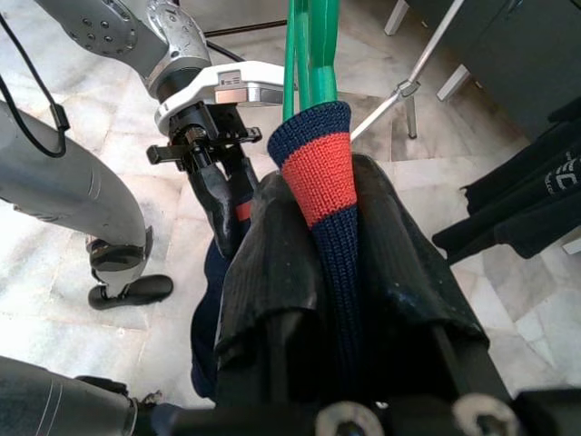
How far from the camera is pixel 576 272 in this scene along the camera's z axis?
1168 millimetres

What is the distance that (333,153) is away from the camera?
0.211 ft

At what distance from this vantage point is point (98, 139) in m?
1.029

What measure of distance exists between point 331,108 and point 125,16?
0.852 ft

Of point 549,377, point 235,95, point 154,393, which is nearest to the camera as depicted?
point 235,95

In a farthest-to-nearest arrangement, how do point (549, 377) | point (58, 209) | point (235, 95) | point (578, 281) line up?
point (578, 281)
point (549, 377)
point (58, 209)
point (235, 95)

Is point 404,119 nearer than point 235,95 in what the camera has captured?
No

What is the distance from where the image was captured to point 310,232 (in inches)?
2.52

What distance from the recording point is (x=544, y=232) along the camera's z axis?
0.730m

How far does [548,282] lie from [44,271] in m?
1.415

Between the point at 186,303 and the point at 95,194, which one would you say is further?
the point at 186,303

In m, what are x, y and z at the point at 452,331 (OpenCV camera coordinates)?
(0.029, 0.021, 0.066)

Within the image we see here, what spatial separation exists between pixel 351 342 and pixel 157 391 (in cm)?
89.0

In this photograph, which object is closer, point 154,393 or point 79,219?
point 79,219

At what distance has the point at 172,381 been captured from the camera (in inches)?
32.41

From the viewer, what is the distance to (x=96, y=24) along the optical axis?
25.8cm

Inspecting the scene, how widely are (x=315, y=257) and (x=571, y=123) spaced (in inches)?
37.34

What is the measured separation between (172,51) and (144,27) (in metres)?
0.024

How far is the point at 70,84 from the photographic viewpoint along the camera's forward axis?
107.8cm

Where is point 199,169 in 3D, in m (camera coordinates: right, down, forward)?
(-0.066, -0.031, 0.261)

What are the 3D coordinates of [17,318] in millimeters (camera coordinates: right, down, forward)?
(-616, 236, 816)

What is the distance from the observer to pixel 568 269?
1167mm

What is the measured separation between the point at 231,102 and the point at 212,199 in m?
0.068
